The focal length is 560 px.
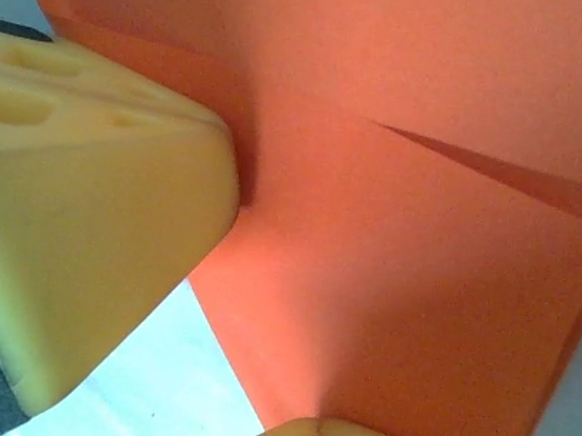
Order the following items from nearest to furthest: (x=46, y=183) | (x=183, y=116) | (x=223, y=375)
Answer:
1. (x=46, y=183)
2. (x=183, y=116)
3. (x=223, y=375)

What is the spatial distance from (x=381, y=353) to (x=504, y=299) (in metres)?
0.02

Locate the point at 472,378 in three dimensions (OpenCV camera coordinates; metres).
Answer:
(0.024, 0.021, 0.072)

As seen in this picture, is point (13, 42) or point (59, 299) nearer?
point (59, 299)

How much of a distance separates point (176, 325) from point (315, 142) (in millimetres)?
52

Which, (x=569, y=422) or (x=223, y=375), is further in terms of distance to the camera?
(x=223, y=375)

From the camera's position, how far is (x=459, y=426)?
0.07 metres

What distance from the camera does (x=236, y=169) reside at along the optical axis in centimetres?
8.3

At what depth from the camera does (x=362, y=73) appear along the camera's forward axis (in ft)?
0.23

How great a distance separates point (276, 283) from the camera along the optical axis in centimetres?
8.9

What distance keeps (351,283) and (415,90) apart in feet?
0.09

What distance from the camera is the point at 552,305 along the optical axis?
63mm

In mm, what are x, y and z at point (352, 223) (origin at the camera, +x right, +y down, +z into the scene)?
(8, 1, 77)

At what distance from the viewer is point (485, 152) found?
0.06m

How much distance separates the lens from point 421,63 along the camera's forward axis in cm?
6.5

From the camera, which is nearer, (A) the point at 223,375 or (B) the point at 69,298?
(B) the point at 69,298

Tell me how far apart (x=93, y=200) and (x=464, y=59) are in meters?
0.04

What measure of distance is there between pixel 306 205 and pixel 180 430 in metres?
0.07

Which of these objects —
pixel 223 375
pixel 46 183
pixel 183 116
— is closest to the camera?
pixel 46 183

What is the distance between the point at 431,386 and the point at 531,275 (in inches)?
0.89

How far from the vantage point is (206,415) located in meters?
0.11

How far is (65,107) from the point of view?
70 mm

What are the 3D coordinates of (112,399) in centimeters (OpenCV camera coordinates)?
(-4.3, 4.4, 13.6)
